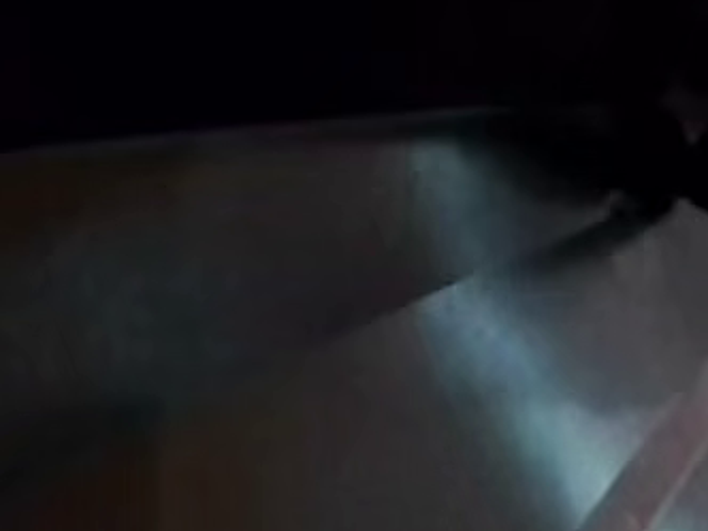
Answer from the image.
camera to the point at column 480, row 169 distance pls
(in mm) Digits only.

69

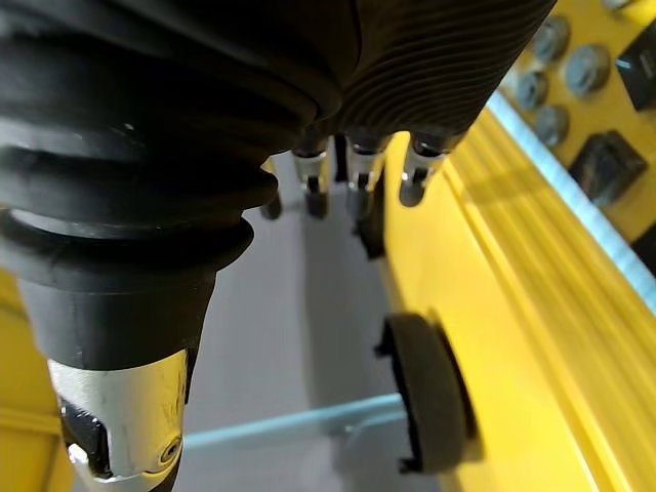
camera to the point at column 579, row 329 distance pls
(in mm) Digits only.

158

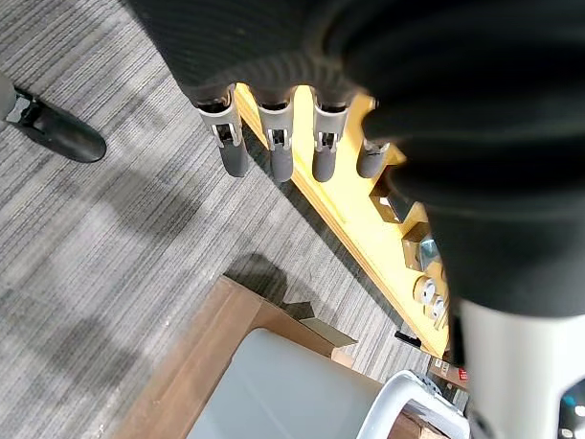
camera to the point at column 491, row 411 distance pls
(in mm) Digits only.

59

